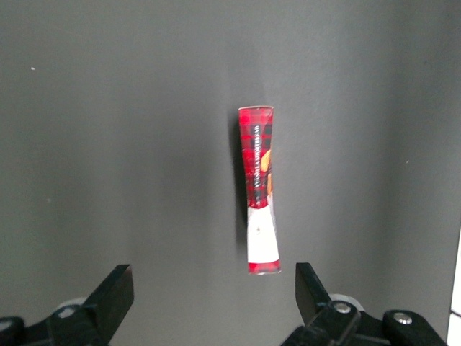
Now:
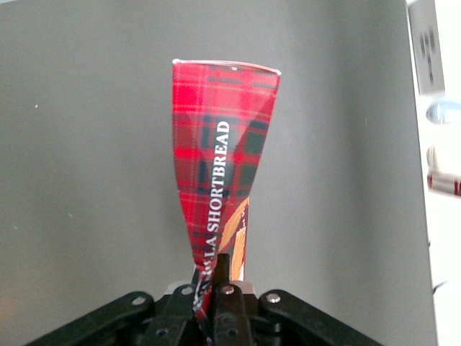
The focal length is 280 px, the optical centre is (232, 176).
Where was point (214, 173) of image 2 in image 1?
moved
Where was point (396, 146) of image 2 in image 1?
[436, 195]
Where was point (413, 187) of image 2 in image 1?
[445, 245]
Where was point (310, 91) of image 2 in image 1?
[351, 112]
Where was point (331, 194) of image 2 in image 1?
[350, 235]
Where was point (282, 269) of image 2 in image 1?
[276, 307]
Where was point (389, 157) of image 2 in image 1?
[425, 206]
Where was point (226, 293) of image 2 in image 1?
on the gripper
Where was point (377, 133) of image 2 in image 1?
[418, 176]
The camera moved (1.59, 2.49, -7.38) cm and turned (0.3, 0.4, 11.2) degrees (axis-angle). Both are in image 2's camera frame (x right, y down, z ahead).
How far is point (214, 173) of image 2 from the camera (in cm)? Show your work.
Same point in image 1: it moved, so can't triangulate
Depth ≈ 11.0 cm
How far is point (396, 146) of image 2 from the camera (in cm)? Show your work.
Same point in image 1: (436, 195)
Lens distortion: small
Corrected for the turn = (436, 195) rotated by (-0.3, -0.4, -11.2) degrees = (433, 157)
Parallax in x = 433 − 396 = 37 px
Pixels from centre = 433 − 232 = 201 px
Depth = (focal length × move right − pixels from centre × move ahead) / parallax = (280 × 1.59 − 201 × (-7.38)) / 37 = (445.2 − (-1483.38)) / 37 = 1928.58 / 37 = 52.1 cm
